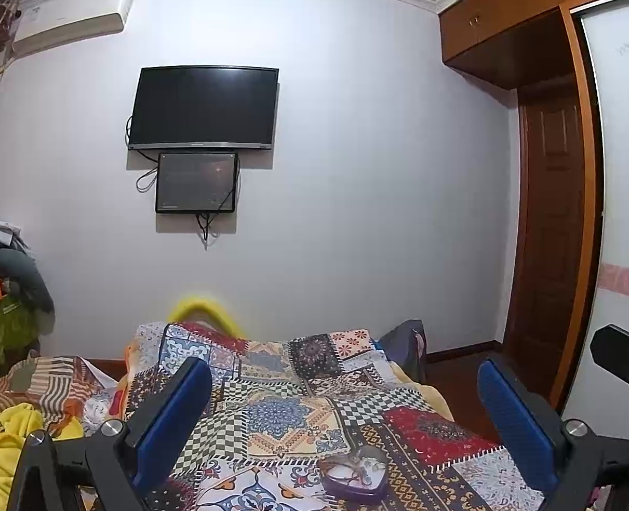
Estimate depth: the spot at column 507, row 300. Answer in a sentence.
Along the camera's viewing axis, the spot at column 507, row 300 is 202.9 cm out.

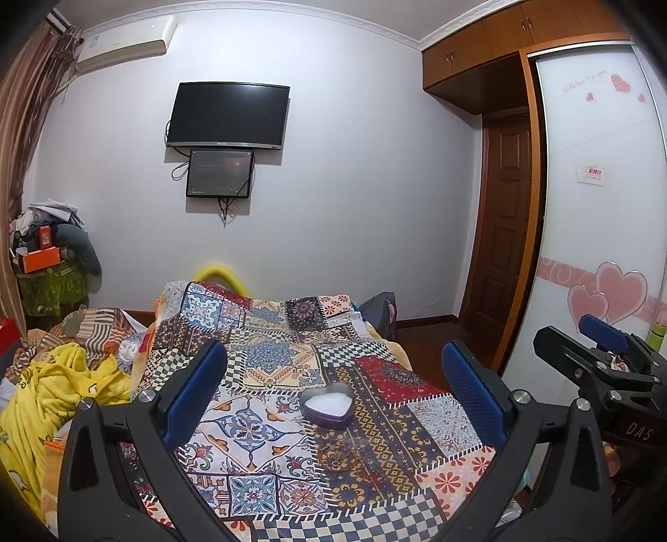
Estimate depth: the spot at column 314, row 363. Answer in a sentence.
Along the camera's viewing axis, the spot at column 314, row 363 is 56.0 cm out.

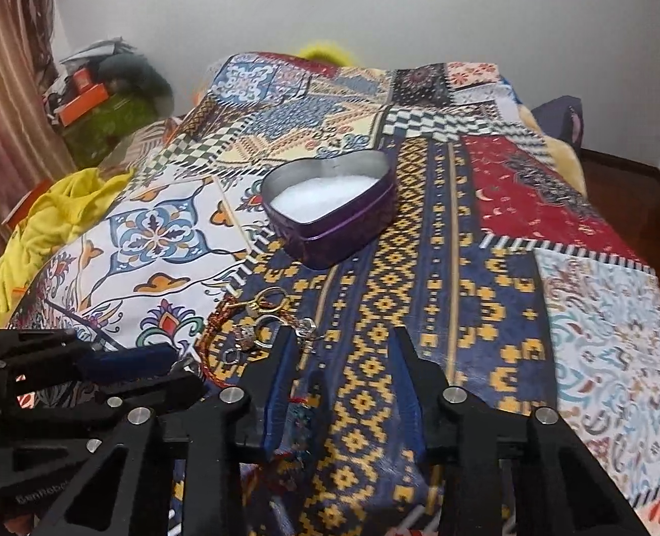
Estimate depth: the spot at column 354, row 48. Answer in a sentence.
Along the camera's viewing axis, the spot at column 354, row 48 is 114.7 cm out.

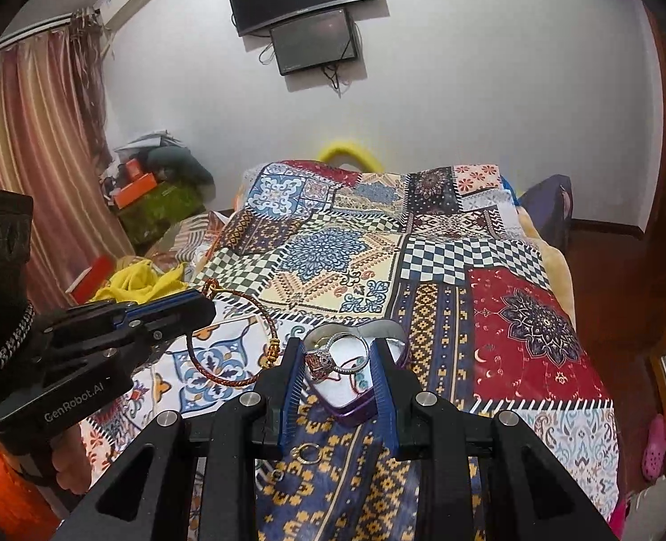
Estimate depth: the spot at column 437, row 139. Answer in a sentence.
Along the camera's viewing axis, the spot at column 437, row 139 is 120.7 cm out.

